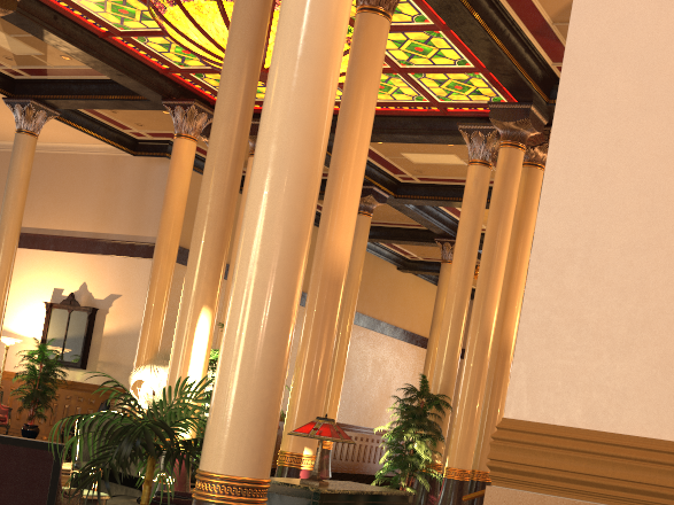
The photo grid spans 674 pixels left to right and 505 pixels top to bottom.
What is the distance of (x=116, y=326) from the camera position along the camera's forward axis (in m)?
21.4

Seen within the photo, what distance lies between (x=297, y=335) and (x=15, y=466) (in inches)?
755

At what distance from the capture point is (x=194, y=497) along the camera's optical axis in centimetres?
500

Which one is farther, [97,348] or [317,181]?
[97,348]

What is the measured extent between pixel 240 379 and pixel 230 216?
5.03 m

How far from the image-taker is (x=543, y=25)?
12.0m

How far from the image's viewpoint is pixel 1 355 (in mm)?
22882

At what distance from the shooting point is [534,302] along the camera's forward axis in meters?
2.89

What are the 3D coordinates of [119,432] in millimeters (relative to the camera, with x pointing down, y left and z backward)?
(914, 1081, -5202)

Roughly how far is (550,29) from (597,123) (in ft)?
31.3

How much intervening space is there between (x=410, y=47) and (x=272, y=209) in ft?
28.6

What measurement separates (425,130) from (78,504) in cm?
1075

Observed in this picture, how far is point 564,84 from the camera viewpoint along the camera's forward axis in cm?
301

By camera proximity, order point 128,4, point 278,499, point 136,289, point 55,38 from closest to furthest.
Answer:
point 278,499, point 128,4, point 55,38, point 136,289

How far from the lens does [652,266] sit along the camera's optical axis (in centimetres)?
273

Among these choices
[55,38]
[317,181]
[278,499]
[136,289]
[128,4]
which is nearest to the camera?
[317,181]

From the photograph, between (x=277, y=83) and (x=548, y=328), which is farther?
(x=277, y=83)

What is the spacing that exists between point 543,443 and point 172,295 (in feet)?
61.6

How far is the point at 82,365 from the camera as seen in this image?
70.6 feet

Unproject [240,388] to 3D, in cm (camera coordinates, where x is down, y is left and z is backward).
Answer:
(67, 47, -501)

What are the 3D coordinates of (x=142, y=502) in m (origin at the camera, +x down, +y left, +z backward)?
(1.35, 1.04, -5.49)

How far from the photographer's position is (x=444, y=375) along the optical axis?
47.1 ft

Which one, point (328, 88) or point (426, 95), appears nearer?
point (328, 88)
